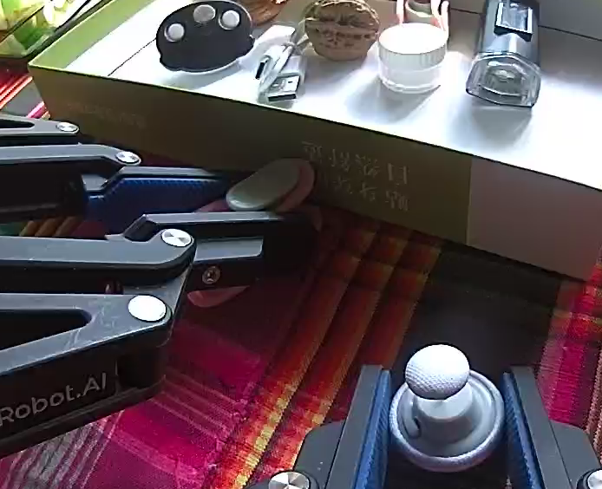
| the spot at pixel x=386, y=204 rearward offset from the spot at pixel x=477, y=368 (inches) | 1.1 |
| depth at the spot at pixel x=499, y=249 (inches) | 5.6 |
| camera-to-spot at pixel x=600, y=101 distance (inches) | 7.1 |
